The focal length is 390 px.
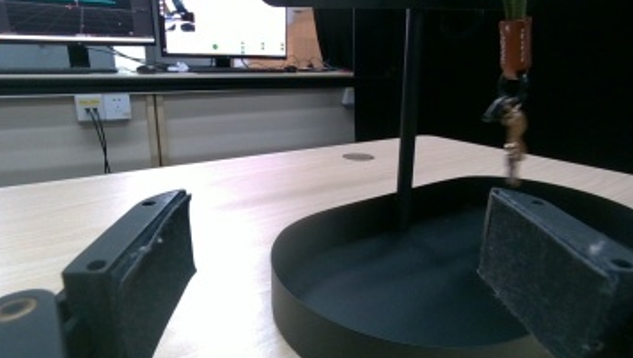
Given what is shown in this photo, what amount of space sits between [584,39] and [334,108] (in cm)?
87.5

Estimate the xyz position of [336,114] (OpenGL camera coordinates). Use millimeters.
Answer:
(79, 267, -1601)

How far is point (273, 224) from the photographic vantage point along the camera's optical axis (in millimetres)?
345

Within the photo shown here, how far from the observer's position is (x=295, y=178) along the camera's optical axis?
19.02 inches

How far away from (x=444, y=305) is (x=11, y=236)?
0.338 m

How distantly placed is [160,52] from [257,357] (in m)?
1.362

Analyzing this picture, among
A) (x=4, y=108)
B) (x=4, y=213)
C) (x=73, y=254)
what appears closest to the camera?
(x=73, y=254)

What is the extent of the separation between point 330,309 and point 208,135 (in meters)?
1.239

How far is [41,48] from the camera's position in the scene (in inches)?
57.32

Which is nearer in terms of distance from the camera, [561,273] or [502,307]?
[561,273]

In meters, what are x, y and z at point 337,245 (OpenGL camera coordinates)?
(0.016, -0.051, -0.295)

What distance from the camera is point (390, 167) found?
0.544 meters

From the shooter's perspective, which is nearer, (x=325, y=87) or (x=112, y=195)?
(x=112, y=195)

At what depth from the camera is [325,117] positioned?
5.188 ft

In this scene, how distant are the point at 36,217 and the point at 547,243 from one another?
0.412 meters

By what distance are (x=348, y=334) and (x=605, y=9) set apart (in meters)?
1.024

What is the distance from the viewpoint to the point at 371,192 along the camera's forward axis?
0.436 metres

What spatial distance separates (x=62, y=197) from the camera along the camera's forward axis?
0.393 metres

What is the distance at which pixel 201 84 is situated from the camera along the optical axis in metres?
1.189

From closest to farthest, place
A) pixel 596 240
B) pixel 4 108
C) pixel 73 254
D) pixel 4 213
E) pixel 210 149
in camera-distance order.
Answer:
pixel 596 240 < pixel 73 254 < pixel 4 213 < pixel 4 108 < pixel 210 149

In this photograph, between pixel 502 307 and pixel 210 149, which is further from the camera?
pixel 210 149

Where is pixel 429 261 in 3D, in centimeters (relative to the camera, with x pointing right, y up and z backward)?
(8.2, -6.0, -28.0)

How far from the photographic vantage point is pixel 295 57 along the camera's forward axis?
1.702m
